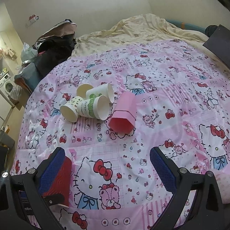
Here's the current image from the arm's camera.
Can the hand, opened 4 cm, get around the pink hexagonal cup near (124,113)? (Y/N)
N
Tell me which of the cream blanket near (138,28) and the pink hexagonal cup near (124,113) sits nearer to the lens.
pink hexagonal cup
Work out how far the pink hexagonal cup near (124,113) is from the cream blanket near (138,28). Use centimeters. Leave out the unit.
131.3
